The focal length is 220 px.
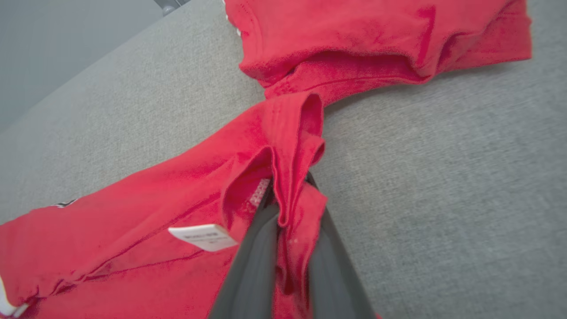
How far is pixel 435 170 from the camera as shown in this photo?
4.86 inches

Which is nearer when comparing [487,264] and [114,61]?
[487,264]

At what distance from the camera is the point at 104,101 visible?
9.68 inches

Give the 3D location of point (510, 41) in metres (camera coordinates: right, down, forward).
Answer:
(0.126, -0.065, 0.114)

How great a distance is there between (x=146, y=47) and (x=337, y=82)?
0.256 m

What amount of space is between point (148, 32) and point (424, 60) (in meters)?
0.319

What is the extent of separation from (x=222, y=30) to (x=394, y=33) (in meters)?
0.171

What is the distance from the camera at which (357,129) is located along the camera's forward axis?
142 millimetres

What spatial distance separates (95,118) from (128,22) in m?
0.469

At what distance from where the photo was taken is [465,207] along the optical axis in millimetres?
115

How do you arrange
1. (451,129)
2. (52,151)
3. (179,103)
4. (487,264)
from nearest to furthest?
(487,264), (451,129), (179,103), (52,151)

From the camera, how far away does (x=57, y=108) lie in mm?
288

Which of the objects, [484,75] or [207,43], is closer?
[484,75]

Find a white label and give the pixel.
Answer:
(202,237)

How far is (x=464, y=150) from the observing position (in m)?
0.122

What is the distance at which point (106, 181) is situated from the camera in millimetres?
198

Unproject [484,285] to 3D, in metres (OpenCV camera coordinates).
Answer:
(0.100, 0.063, 0.104)

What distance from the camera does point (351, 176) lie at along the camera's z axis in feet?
0.444
